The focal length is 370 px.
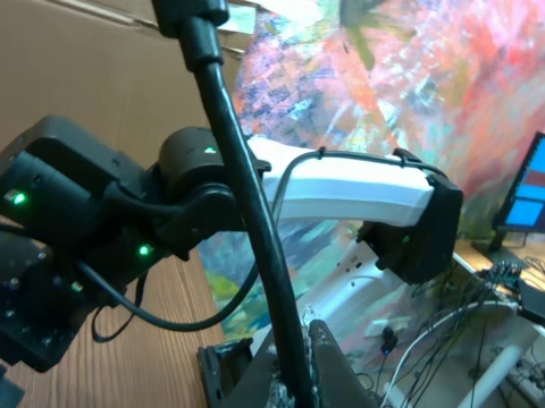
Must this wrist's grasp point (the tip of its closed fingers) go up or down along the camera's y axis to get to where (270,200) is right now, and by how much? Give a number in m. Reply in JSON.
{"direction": "up", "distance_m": 0.037}

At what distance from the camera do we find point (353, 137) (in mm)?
1035

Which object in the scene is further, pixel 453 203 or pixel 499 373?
pixel 499 373

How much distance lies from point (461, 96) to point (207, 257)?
0.92 metres

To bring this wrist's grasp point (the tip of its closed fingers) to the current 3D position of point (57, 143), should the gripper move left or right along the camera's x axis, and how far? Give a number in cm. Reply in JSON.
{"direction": "left", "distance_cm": 13.6}

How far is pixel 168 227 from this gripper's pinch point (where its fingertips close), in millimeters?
185

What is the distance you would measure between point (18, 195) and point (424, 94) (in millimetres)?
1055

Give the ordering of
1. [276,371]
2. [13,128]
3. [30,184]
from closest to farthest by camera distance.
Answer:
[276,371] → [30,184] → [13,128]

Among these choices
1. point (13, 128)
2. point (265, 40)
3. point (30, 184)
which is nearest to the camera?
point (30, 184)

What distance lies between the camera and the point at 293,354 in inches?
2.89

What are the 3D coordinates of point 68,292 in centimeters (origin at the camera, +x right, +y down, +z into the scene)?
(-14.8, 6.5, 28.3)

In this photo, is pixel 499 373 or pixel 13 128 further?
pixel 499 373

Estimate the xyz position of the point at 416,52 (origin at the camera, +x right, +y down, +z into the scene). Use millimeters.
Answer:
(387, -409, 960)

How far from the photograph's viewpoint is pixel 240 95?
2.836 feet

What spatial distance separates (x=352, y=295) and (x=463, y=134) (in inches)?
39.93

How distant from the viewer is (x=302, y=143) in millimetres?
985

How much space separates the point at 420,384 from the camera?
133.0 centimetres

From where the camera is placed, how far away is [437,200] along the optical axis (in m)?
0.35

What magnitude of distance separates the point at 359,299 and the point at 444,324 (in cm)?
109.0

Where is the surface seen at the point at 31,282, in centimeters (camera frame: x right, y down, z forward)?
(-17.3, 5.7, 28.1)

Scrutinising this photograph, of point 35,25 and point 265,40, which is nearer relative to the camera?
point 35,25

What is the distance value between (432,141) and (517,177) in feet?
1.19

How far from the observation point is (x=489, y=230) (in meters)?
1.53

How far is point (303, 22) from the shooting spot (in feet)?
2.70

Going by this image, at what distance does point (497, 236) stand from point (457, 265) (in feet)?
0.78

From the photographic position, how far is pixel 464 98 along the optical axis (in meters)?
1.10

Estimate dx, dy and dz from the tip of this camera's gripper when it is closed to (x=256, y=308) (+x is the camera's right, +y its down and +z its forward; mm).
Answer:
(-61, 326, 1181)
